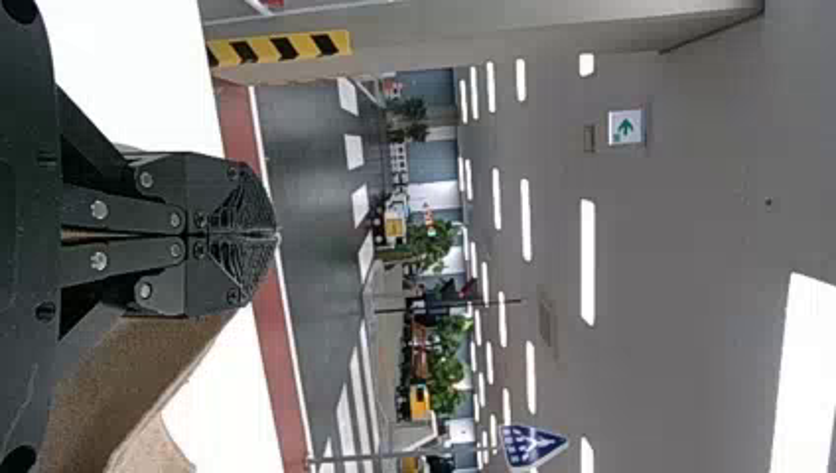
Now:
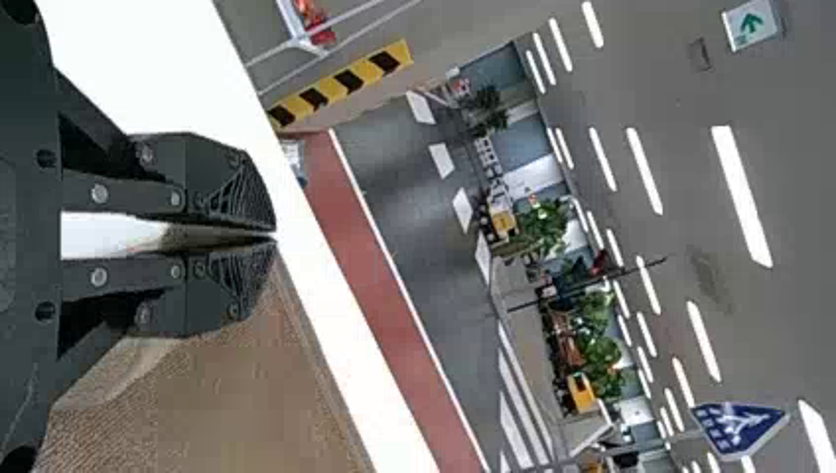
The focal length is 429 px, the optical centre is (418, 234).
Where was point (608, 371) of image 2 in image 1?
[448, 388]
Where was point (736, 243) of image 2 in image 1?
[574, 300]
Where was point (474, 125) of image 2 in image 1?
[394, 129]
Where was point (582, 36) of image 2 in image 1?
[510, 86]
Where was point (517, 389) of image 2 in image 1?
[361, 388]
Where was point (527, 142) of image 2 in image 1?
[438, 162]
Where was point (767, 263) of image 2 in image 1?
[590, 322]
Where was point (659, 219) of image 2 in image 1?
[526, 265]
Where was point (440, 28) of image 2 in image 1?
[384, 35]
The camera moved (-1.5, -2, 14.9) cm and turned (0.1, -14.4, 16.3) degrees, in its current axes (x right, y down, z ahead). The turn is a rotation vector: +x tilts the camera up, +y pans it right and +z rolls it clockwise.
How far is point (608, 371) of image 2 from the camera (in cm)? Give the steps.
In image 1: (448, 388)
Lens distortion: small
Corrected for the turn = (448, 388) rotated by (-0.1, 14.4, -16.3) degrees = (606, 367)
Shift in y = 367 − 371 = -4 px, too small to triangulate
Estimated depth ≈ 957.8 cm
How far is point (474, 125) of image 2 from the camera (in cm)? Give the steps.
In image 1: (394, 129)
Lens distortion: small
Corrected for the turn = (394, 129) rotated by (-0.1, 14.4, -16.3) degrees = (472, 125)
Shift in x = 472 − 474 = -2 px, too small to triangulate
Estimated depth ≈ 1205.5 cm
